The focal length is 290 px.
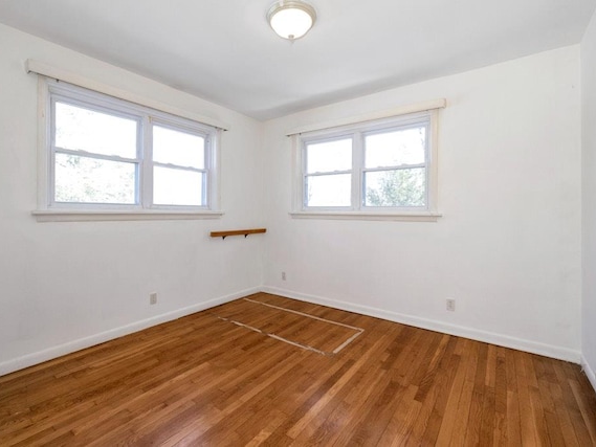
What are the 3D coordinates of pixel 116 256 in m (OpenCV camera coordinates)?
(-1.73, 0.32, 2.71)

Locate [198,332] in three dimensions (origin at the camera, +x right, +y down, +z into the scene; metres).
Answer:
(-1.00, 1.09, 2.87)

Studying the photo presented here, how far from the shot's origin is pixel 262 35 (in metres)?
2.25

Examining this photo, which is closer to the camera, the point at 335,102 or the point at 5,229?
the point at 5,229

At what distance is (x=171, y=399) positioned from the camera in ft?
6.04

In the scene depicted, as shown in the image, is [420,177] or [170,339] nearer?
[170,339]

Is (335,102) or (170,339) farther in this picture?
(335,102)

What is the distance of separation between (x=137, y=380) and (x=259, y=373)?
2.82 feet

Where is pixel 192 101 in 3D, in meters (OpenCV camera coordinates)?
(-1.25, -1.44, 3.39)

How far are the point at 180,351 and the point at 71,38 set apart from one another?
2693mm

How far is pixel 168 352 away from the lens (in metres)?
2.46

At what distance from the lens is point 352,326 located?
3117 millimetres

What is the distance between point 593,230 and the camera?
213 centimetres

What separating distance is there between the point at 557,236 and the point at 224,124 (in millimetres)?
3605

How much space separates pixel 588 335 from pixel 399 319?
1450 mm

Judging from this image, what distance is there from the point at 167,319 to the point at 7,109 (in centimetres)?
228

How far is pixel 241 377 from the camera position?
2.11 m

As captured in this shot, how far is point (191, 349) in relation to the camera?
8.28 ft

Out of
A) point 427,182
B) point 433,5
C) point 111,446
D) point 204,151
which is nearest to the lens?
point 111,446

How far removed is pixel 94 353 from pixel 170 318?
82cm

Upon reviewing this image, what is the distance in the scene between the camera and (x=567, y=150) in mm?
2466

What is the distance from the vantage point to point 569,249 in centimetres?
248

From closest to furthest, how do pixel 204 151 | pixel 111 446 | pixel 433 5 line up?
pixel 111 446, pixel 433 5, pixel 204 151
